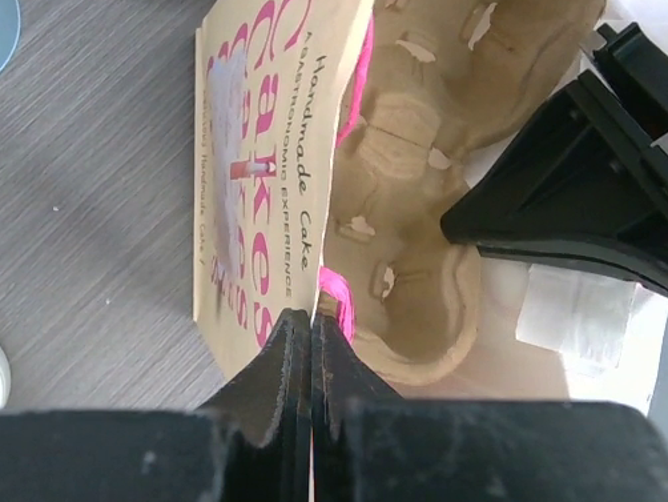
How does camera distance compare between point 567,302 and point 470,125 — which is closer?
point 567,302

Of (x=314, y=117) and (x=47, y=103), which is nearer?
(x=314, y=117)

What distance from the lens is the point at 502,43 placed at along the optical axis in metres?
0.238

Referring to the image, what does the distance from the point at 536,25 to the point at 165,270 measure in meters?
0.283

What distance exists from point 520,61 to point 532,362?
0.128 m

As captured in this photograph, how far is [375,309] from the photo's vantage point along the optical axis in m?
0.247

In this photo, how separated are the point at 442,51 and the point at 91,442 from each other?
25.5cm

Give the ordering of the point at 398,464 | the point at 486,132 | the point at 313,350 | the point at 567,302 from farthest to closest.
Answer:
1. the point at 486,132
2. the point at 567,302
3. the point at 313,350
4. the point at 398,464

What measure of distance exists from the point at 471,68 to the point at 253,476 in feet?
0.801

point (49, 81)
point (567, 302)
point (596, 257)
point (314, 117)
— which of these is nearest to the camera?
point (314, 117)

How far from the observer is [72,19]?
345 millimetres

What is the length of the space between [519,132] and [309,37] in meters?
0.104

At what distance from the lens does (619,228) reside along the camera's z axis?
169 millimetres

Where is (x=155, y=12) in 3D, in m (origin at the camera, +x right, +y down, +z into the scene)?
(-0.125, -0.167, 0.362)

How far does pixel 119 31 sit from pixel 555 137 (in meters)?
0.299

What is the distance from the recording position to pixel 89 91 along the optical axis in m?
0.353

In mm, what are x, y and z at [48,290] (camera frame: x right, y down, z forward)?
(-198, 28, 354)

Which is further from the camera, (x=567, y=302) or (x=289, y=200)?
(x=567, y=302)

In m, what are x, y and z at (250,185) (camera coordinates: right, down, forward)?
(-0.031, -0.024, 0.195)

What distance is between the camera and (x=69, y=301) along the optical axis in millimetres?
359

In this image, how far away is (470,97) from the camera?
9.76 inches

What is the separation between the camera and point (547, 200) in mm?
200

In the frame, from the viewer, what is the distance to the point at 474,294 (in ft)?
0.733
